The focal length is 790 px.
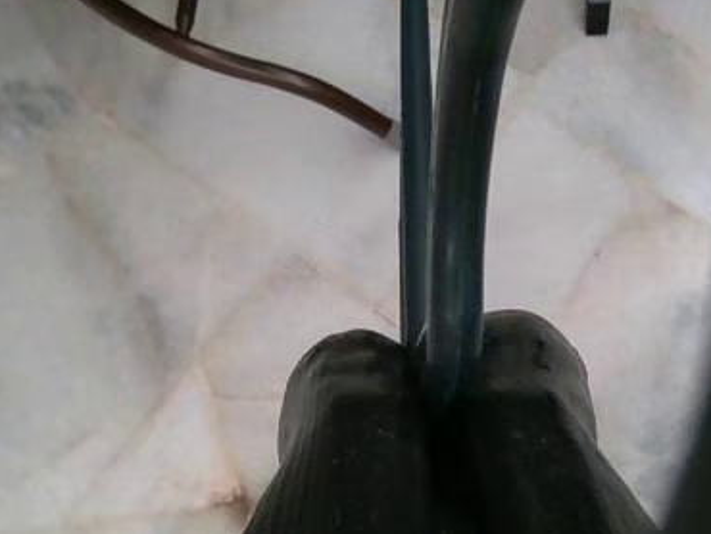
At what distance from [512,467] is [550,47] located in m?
0.835

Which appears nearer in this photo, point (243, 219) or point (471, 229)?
point (471, 229)

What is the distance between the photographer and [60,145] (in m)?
0.865

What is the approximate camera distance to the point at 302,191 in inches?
31.87

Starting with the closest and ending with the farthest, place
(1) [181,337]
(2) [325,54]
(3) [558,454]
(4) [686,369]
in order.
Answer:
(3) [558,454]
(4) [686,369]
(1) [181,337]
(2) [325,54]

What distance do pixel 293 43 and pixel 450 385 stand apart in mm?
834

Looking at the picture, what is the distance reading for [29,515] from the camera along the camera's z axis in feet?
2.361

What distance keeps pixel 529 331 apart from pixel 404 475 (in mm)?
28

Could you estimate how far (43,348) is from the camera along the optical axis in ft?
2.557

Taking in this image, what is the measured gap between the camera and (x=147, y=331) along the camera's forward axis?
2.534 feet

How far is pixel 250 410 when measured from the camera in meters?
0.733

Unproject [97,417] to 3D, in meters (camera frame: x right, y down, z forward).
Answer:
(-0.252, 0.147, 0.746)

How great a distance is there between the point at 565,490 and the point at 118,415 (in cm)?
72.9

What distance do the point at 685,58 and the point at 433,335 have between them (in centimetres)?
84.2

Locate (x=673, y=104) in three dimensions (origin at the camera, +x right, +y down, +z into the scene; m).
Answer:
(0.325, -0.166, 0.803)

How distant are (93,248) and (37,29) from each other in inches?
11.75

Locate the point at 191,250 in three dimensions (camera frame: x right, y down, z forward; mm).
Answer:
(-170, -15, 798)

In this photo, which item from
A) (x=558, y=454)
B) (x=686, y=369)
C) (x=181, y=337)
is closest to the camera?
(x=558, y=454)

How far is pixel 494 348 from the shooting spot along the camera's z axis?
0.084 m

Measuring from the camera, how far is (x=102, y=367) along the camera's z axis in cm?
76.4

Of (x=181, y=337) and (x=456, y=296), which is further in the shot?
(x=181, y=337)

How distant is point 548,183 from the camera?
785 millimetres

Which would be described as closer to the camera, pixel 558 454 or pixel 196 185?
pixel 558 454
